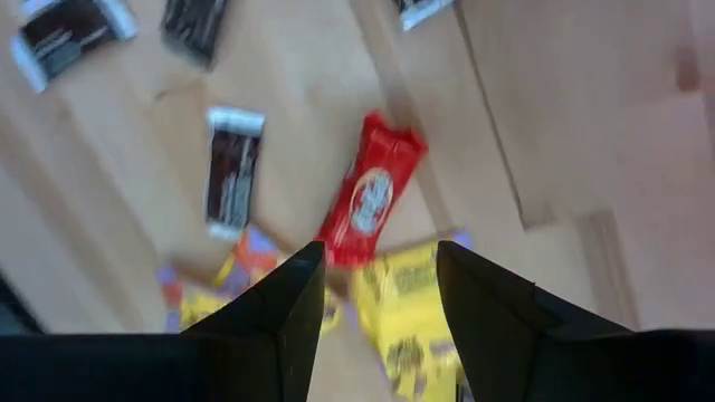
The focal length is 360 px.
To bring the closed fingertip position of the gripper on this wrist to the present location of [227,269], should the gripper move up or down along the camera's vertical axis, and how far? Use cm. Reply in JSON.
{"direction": "down", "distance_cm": 2.6}

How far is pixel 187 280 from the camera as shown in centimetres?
23.3

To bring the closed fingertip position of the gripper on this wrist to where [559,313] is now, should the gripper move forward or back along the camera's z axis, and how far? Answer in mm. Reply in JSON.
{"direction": "back", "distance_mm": 44}

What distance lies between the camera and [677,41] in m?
0.15

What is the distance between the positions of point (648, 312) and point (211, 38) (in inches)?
10.81

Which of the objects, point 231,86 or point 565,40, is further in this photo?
point 231,86

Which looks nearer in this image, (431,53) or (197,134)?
(431,53)

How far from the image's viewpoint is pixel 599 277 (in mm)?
196

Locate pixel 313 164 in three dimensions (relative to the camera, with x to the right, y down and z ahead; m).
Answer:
(-0.024, -0.019, 0.202)

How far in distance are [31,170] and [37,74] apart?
0.221 ft

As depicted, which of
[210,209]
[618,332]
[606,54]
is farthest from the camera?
[210,209]

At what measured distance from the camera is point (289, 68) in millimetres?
187

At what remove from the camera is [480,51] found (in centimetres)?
16.9

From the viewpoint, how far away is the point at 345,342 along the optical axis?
0.24 metres

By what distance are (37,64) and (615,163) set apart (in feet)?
1.03

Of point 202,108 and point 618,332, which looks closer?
point 618,332

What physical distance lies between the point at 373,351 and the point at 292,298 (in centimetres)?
19.0

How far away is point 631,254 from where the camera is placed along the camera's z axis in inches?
7.42

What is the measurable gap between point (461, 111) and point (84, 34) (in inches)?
8.02

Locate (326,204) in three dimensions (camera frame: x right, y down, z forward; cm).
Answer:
(-1.7, 0.3, 20.9)

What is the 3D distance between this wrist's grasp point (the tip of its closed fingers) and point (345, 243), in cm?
9.3

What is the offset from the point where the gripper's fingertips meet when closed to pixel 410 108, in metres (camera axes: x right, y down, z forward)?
(0.017, -0.064, 0.074)

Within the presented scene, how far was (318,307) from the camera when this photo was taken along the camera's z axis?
0.303ft

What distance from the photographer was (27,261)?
0.27 metres

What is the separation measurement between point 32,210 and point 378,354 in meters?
0.26

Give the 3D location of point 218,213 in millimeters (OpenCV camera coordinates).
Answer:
(-82, 9, 218)

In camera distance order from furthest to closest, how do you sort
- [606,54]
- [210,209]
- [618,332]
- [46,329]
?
[46,329] > [210,209] > [606,54] > [618,332]
